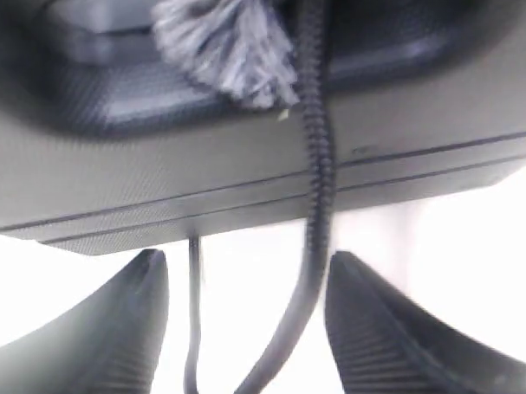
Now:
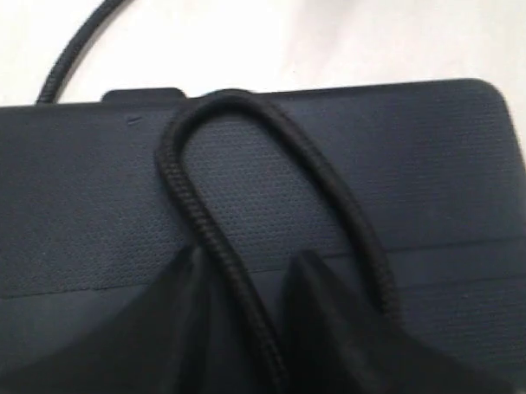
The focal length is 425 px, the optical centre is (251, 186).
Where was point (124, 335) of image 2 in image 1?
on the gripper
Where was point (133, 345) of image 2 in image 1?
on the gripper
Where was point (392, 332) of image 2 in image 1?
on the gripper
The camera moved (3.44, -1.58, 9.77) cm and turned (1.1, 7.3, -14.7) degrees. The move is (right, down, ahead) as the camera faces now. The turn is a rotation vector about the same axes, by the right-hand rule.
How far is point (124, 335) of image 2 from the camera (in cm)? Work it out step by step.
In image 1: it moves with the camera, so can't triangulate
Estimated depth: about 7.2 cm
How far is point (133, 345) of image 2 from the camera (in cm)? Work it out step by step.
In image 1: it moves with the camera, so can't triangulate
Estimated depth: about 6.8 cm
